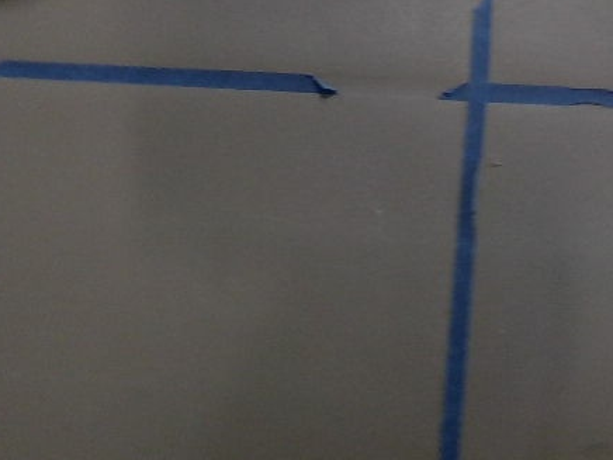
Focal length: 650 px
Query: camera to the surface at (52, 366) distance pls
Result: 34.3 centimetres
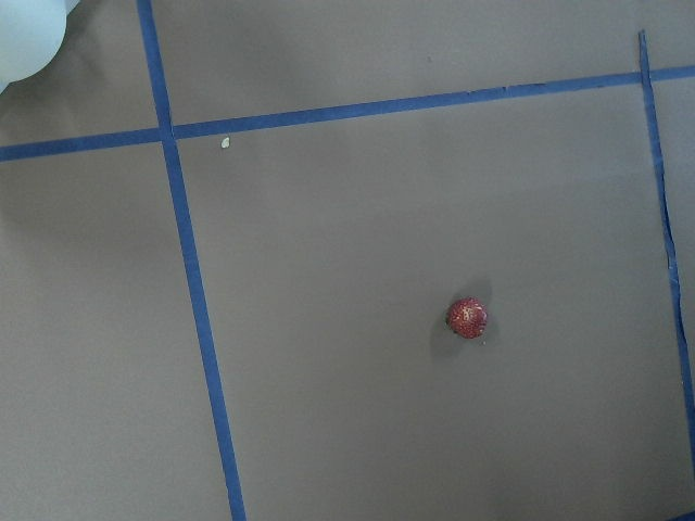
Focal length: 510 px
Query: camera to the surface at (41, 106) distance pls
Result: 34.1 centimetres
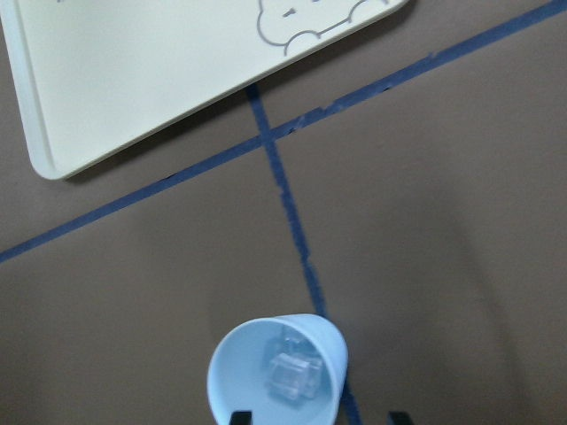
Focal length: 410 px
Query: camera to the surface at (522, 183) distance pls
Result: 26.8 centimetres
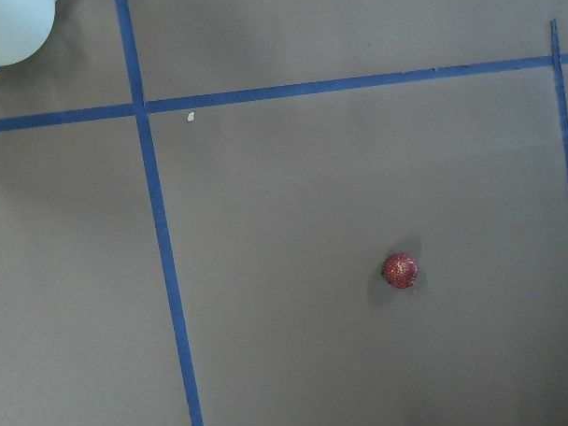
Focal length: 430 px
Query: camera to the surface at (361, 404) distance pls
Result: 39.7 centimetres
